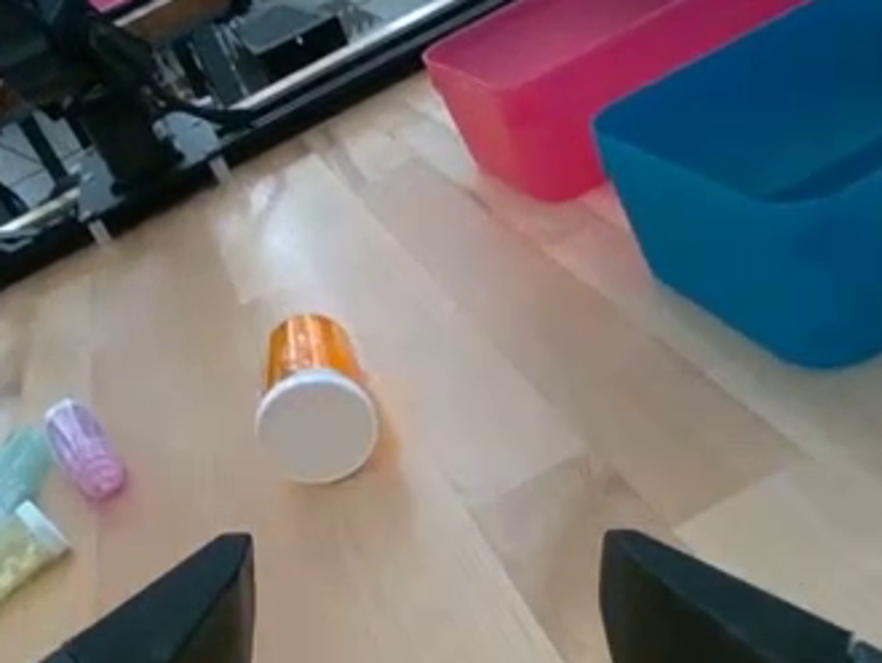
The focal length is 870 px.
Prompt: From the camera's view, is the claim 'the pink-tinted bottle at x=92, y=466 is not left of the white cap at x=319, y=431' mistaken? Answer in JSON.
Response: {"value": "yes"}

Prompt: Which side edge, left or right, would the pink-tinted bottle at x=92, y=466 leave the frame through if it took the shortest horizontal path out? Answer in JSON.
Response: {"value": "left"}

